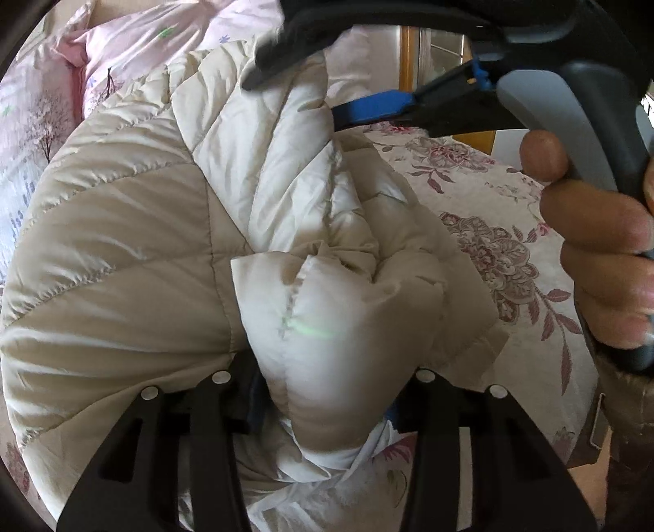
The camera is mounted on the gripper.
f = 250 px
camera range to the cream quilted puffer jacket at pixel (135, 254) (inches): 3.9
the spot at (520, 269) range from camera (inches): 7.1
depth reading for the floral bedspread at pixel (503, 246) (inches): 7.9
